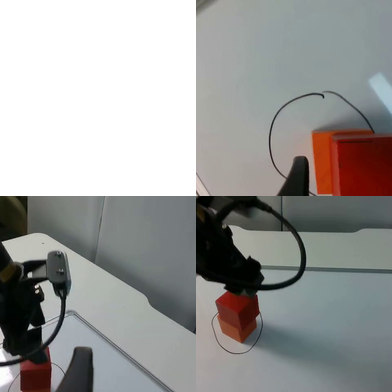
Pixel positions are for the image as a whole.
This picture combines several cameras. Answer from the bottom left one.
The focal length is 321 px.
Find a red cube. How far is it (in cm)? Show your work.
Position in the image: (36, 370)
Edges: (20, 369), (51, 368)
Size in the image = sqrt((51 - 20)**2 + (369 - 368)**2) = 31 px
Actual size ~ 4.8 cm
Depth = focal length * actual size / size in the image = 321 * 4.8 / 31 = 49.7 cm
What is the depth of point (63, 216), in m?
1.142
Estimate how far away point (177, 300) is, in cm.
88.2
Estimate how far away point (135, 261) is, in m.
0.953
